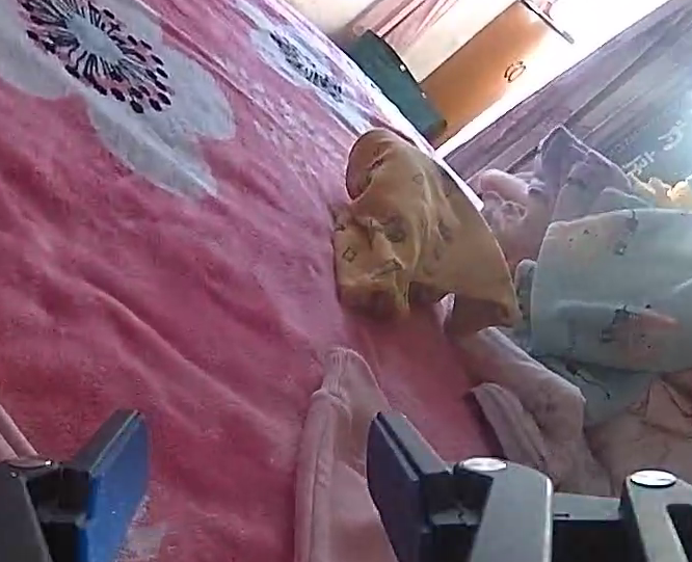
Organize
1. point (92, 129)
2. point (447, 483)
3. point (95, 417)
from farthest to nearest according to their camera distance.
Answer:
point (92, 129)
point (95, 417)
point (447, 483)

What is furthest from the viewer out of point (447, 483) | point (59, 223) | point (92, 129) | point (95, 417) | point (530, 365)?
point (530, 365)

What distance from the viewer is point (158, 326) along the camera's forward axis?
0.290 metres

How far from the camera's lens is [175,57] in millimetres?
498

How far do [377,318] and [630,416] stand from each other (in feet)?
0.892

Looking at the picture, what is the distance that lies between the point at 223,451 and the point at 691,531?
8.22 inches

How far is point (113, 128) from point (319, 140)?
307 millimetres

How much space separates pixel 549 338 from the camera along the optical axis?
0.593 metres

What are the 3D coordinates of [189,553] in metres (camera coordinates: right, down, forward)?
(-0.047, 0.085, 0.227)

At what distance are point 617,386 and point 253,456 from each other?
416mm

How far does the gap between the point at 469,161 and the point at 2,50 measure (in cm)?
213.1

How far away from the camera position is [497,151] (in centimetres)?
233.6

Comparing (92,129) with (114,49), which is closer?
(92,129)

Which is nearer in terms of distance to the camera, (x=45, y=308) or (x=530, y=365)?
(x=45, y=308)

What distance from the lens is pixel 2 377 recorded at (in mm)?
207

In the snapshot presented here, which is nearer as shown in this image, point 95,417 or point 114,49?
point 95,417

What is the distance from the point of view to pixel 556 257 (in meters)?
0.639

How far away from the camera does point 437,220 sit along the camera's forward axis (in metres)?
0.550

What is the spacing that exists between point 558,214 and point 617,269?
0.306 feet

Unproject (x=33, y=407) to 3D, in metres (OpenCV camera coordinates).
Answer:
(-0.090, 0.037, 0.210)

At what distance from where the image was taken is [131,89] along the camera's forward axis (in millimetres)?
414

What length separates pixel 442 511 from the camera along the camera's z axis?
102 mm

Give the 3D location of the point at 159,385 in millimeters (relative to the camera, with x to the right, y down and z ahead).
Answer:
(-65, 37, 264)
